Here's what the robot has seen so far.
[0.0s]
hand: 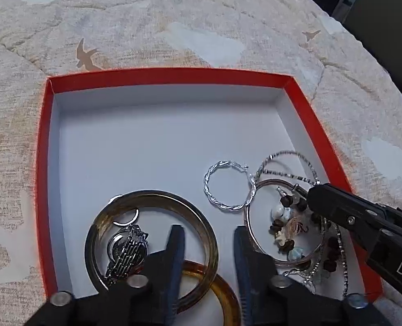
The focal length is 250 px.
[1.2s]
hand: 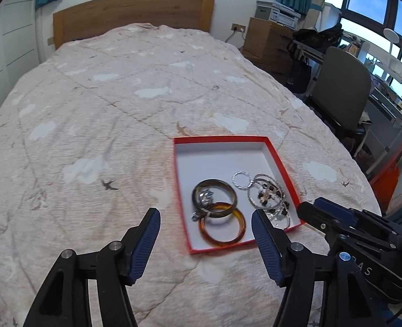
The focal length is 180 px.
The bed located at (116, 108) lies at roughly 43.0 cm from the camera.
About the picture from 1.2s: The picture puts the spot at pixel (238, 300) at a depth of 18.4 cm.
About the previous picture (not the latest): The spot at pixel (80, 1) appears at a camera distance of 27.5 cm.
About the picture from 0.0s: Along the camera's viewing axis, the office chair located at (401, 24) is 62.1 cm out.
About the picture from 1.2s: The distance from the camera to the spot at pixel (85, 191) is 25.9 cm.
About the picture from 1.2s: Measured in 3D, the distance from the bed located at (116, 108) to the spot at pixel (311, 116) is 63.5 cm.
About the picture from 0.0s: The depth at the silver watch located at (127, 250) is 13.5 cm.
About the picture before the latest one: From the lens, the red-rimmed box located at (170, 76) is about 18.0 cm away.
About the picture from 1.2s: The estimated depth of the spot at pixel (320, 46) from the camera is 94.4 cm.
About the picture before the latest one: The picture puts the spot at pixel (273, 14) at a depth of 37.7 cm.
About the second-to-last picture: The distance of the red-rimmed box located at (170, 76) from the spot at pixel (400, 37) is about 99.9 cm.
